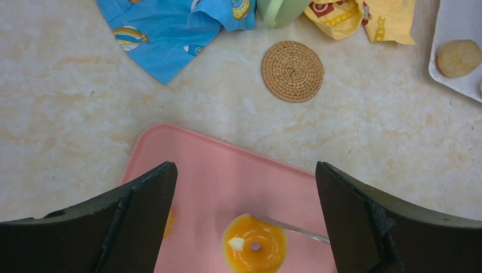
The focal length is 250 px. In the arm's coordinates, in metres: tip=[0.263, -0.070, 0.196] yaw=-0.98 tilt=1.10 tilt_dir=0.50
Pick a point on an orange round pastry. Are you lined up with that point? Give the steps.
Orange round pastry: at (253, 241)
Spot straight below the gripper: (220, 181)
Error right in the picture ≈ 0.031 m
Error up in the picture ≈ -0.063 m
Picture right, in the arm's axes = (cos(yaw), sin(yaw)) = (cos(-0.98), sin(-0.98)) = (0.557, -0.830)
Picture up, in the arm's axes = (-sin(yaw), cos(yaw)) = (0.830, 0.557)
Move = error right · picture right + error up · picture up = 0.031 · (0.557, -0.830) + (-0.063) · (0.830, 0.557) = (-0.035, -0.061) m
New position = tip + move = (0.263, -0.070) + (-0.035, -0.061) = (0.228, -0.131) m
Distance to move = √((-0.035)² + (-0.061)²) = 0.070 m
Lined up (within 0.02 m)? 0.070 ≥ 0.02, so no
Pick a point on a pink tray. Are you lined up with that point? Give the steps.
Pink tray: at (235, 183)
Spot straight below the gripper: (220, 181)
Error right in the picture ≈ 0.020 m
Error up in the picture ≈ -0.001 m
Picture right, in the arm's axes = (cos(yaw), sin(yaw)) = (cos(-0.98), sin(-0.98)) = (0.557, -0.830)
Picture up, in the arm's axes = (-sin(yaw), cos(yaw)) = (0.830, 0.557)
Move = error right · picture right + error up · picture up = 0.020 · (0.557, -0.830) + (-0.001) · (0.830, 0.557) = (0.010, -0.017) m
New position = tip + move = (0.263, -0.070) + (0.010, -0.017) = (0.273, -0.087) m
Distance to move = √(0.010² + (-0.017)²) = 0.01972 m
Lined up (within 0.02 m)? 0.01972 < 0.02, so yes
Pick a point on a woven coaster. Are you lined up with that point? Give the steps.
Woven coaster: at (291, 65)
Spot straight below the gripper: (220, 181)
Error right in the picture ≈ 0.103 m
Error up in the picture ≈ 0.174 m
Picture right, in the arm's axes = (cos(yaw), sin(yaw)) = (cos(-0.98), sin(-0.98)) = (0.557, -0.830)
Picture up, in the arm's axes = (-sin(yaw), cos(yaw)) = (0.830, 0.557)
Move = error right · picture right + error up · picture up = 0.103 · (0.557, -0.830) + 0.174 · (0.830, 0.557) = (0.202, 0.011) m
New position = tip + move = (0.263, -0.070) + (0.202, 0.011) = (0.465, -0.059) m
Distance to move = √(0.202² + 0.011²) = 0.202 m
Lined up (within 0.02 m)? 0.202 ≥ 0.02, so no
